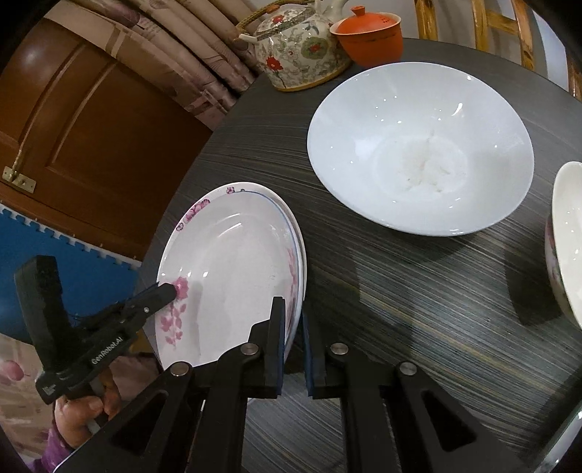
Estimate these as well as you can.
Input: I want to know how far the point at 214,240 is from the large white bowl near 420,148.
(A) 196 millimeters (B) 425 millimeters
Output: A
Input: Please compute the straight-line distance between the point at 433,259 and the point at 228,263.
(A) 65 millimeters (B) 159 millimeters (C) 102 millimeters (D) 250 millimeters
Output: B
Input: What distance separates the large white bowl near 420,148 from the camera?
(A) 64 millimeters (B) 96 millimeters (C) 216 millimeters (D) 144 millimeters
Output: D
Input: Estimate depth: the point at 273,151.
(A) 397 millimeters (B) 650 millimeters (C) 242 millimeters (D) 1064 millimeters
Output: C
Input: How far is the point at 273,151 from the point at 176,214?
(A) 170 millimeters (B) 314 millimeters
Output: A
